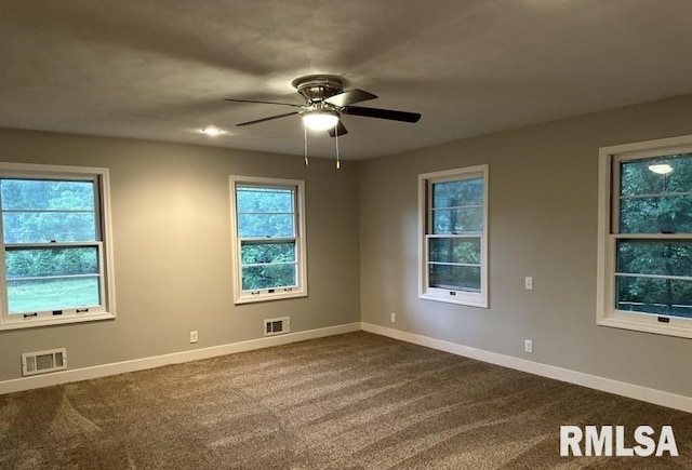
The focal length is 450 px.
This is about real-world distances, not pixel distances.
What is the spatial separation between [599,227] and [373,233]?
3057 millimetres

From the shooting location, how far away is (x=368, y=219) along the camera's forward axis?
21.3ft

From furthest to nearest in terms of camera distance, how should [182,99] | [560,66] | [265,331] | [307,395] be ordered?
[265,331], [307,395], [182,99], [560,66]

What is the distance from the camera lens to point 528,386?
163 inches

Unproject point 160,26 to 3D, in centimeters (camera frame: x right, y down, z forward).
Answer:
(-90, -101, 218)

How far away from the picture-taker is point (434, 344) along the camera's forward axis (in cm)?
552

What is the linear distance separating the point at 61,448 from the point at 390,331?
4011mm

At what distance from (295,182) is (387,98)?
2741 mm

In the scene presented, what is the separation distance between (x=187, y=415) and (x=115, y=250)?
2.06 metres

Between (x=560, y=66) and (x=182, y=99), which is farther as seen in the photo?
(x=182, y=99)

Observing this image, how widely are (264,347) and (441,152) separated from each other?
3255 millimetres

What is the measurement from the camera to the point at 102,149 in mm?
4637

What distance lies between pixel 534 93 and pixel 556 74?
17.1 inches

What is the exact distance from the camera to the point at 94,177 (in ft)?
15.3

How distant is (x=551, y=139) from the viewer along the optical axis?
4.30m

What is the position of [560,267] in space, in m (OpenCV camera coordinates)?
(2.04, 0.31, 4.27)

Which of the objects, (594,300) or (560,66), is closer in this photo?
(560,66)

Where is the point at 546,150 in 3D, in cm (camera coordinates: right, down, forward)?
(194, -82, 435)

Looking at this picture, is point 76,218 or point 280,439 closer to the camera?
point 280,439

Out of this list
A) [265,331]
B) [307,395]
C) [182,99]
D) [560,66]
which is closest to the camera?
[560,66]

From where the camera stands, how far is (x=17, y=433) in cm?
336

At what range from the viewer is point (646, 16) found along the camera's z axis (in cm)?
216

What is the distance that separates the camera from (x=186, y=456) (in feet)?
9.78
